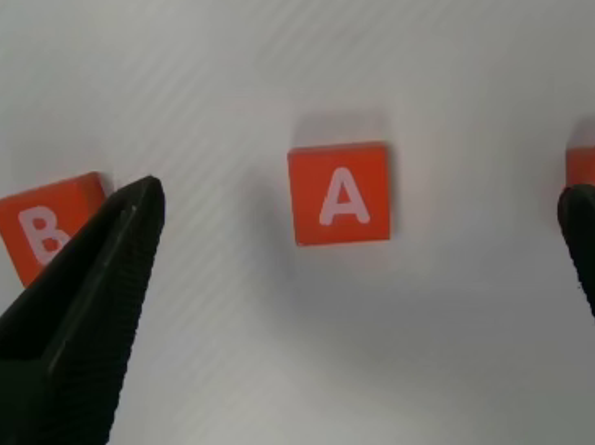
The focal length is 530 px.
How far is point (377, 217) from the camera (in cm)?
16.2
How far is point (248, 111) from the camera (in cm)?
16.9
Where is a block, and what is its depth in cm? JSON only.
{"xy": [339, 194], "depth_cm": 16.0}
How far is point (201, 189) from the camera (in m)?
0.175
